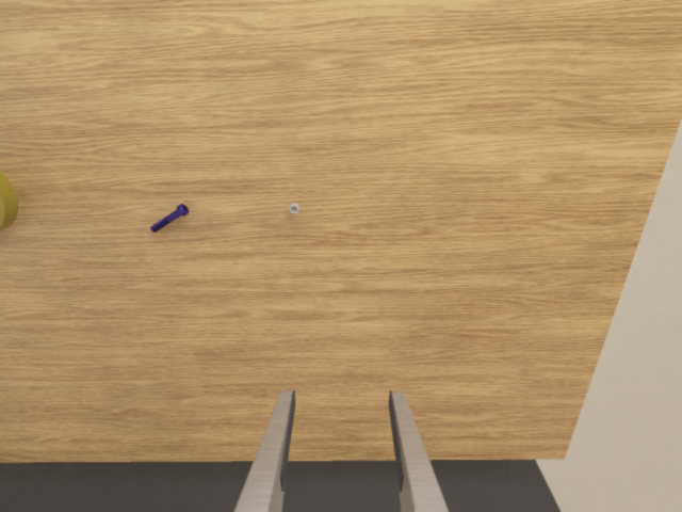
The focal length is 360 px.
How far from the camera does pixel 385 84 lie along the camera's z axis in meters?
0.327

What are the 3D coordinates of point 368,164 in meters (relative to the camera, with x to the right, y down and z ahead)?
(0.027, -0.090, 0.358)

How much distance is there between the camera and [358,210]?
1.243 ft

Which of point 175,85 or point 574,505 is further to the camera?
point 574,505

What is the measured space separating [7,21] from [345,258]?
14.53 inches

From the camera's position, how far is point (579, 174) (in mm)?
358

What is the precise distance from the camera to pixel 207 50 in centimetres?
31.8

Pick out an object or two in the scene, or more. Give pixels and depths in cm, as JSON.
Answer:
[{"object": "bolt", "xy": [171, 218], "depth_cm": 37.6}, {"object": "nut", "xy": [292, 210], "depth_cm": 37.7}]

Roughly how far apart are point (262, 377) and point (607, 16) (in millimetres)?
519

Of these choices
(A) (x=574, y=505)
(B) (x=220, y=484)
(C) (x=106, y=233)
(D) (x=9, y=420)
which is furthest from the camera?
(A) (x=574, y=505)

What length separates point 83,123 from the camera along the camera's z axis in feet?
1.138

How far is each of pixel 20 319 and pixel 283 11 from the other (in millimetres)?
474

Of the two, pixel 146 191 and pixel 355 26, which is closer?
pixel 355 26

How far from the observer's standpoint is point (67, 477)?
2.154 feet

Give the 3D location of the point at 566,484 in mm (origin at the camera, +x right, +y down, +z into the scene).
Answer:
(1063, 1078, 1704)

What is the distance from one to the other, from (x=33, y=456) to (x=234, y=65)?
66.1 centimetres

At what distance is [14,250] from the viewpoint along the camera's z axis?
0.408 meters

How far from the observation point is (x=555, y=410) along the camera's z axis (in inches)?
19.54
